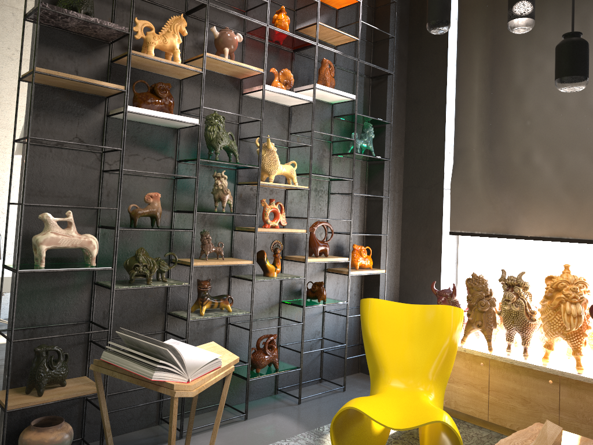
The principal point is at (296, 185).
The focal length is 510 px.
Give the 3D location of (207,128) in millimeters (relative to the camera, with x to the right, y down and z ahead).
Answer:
(-598, -377, 3424)

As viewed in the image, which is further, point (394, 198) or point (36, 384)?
point (394, 198)

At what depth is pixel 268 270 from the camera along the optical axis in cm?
372

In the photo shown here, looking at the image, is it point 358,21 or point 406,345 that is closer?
point 406,345

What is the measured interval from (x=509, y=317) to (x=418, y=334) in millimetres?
719

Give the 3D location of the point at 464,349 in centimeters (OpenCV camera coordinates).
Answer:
(118, 115, 360)

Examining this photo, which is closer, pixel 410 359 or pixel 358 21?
pixel 410 359

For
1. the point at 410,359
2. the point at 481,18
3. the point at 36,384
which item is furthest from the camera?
the point at 481,18

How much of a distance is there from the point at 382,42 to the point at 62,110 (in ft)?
9.84

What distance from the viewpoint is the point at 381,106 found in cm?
477

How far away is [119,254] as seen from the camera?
316 centimetres

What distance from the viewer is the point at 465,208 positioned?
4385mm

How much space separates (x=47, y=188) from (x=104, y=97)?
25.2 inches

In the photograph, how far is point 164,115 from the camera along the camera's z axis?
3095 millimetres

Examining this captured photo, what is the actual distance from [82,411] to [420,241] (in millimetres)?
3033

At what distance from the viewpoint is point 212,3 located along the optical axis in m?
3.33

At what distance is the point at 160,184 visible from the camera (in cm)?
335

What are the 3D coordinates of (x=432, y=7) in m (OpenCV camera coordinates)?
(0.70, -0.92, 2.64)

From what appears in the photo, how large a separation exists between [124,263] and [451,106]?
315 cm

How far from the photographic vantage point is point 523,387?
10.9ft

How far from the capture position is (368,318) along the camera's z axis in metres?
3.25

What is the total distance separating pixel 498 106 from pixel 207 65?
94.2 inches

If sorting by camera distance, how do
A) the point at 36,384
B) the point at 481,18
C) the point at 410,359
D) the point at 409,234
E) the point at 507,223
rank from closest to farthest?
the point at 36,384
the point at 410,359
the point at 507,223
the point at 481,18
the point at 409,234
